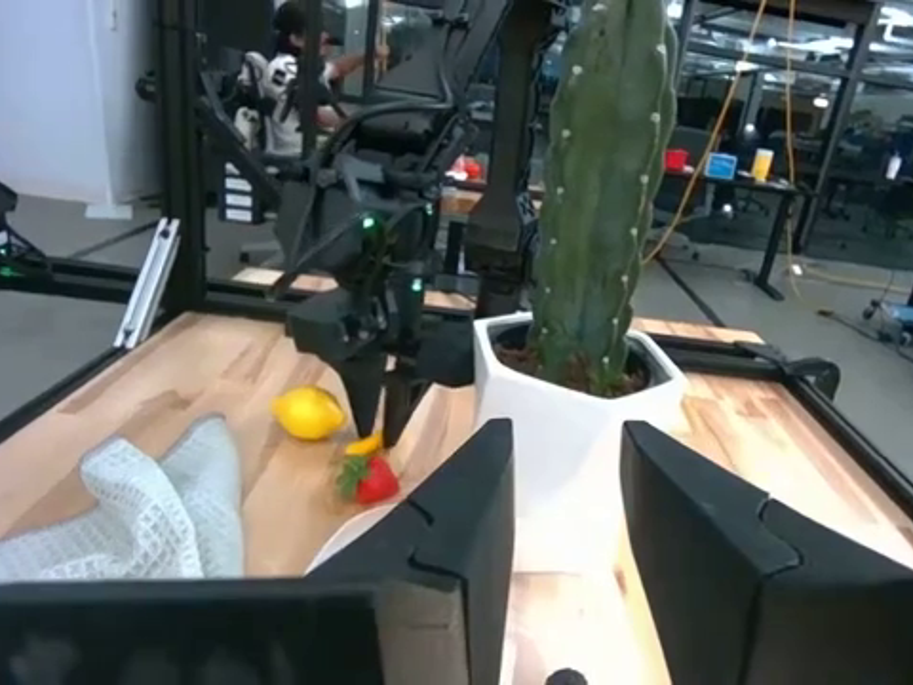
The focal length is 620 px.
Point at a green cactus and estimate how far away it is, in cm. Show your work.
Position in the image: (613, 103)
Edges: (544, 181), (651, 202)
Apparent size = sqrt((651 - 544)**2 + (202 - 181)**2) = 109 px
Physical size ~ 6.2 cm
Distance from the camera = focal length * physical size / apparent size = 620 * 6.2 / 109 = 35.3 cm
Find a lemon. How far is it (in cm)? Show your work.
Position in the image: (309, 411)
Edges: (283, 429), (332, 396)
Apparent size = sqrt((332 - 283)**2 + (429 - 396)**2) = 59 px
Physical size ~ 4.6 cm
Distance from the camera = focal length * physical size / apparent size = 620 * 4.6 / 59 = 48.3 cm
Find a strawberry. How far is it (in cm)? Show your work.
Position in the image: (368, 482)
Edges: (341, 487), (390, 471)
Apparent size = sqrt((390 - 341)**2 + (487 - 471)**2) = 52 px
Physical size ~ 3.6 cm
Distance from the camera = focal length * physical size / apparent size = 620 * 3.6 / 52 = 42.9 cm
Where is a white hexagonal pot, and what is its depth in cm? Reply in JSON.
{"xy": [567, 421], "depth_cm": 36.1}
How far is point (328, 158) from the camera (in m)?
0.397
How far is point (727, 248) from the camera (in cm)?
511.9
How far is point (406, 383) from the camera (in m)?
0.472
